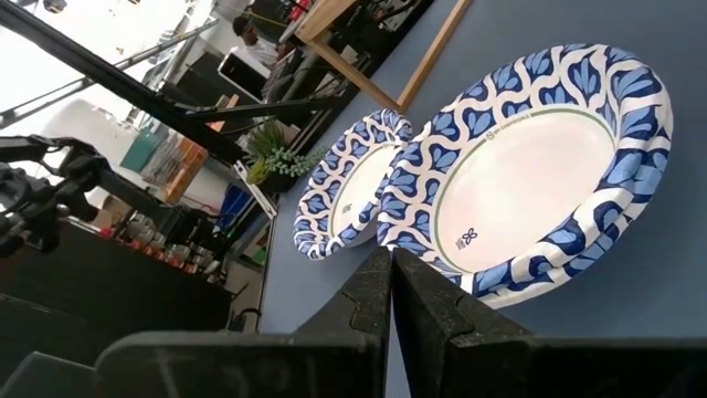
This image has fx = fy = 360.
What's the distance to point (375, 265) from the camera position?
(1) 1.0 cm
(2) 4.2 cm
(3) 2.0 cm
(4) 8.7 cm

(4) 8.7 cm

What depth does the camera see point (444, 170) at?
(1) 28.4 cm
(2) 14.2 cm
(3) 3.5 cm
(4) 7.1 cm

(1) 28.4 cm

I'm trying to figure out if point (162, 150) or point (559, 324) is closer to the camera. Which?
(1) point (559, 324)
(2) point (162, 150)

(1) point (559, 324)

Tell me whether point (355, 34) is closer to the camera than point (590, 125).
(1) No
(2) Yes

(1) No

Compute the norm of the vector from point (559, 324) to point (355, 34).
(1) 10.0 cm
(2) 18.4 cm
(3) 61.9 cm
(4) 33.7 cm

(3) 61.9 cm

